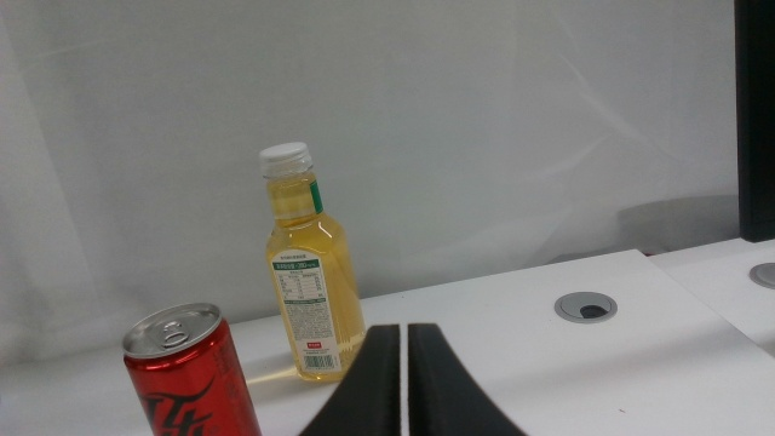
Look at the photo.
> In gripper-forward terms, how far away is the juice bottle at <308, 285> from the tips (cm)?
about 29.5 cm
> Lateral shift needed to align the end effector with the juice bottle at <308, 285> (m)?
left 0.070 m
